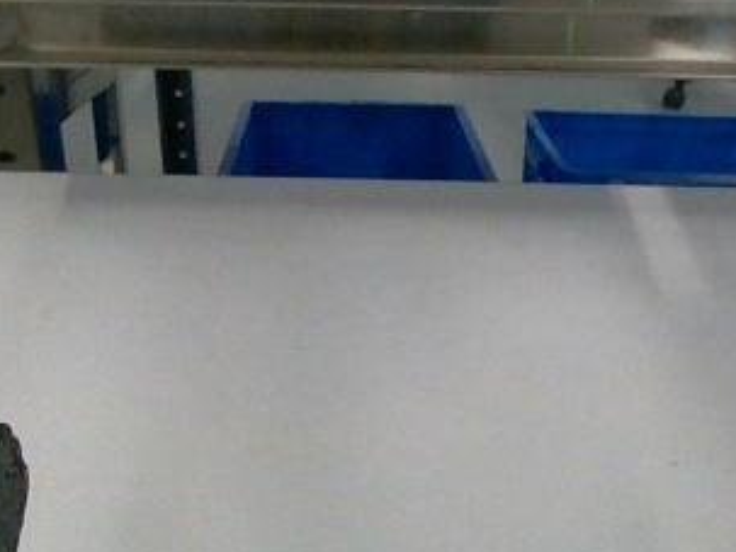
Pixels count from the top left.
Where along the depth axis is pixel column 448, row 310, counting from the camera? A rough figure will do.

About 18 inches

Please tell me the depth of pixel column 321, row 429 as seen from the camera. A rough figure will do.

About 16 inches

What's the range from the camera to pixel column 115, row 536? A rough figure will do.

About 14 inches

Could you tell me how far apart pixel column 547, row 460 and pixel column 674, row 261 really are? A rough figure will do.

About 7 inches

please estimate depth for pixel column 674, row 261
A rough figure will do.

About 20 inches

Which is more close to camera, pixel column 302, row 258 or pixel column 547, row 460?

Pixel column 547, row 460

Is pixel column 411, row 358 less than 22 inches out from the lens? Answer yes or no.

Yes

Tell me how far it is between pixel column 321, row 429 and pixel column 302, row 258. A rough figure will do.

About 5 inches

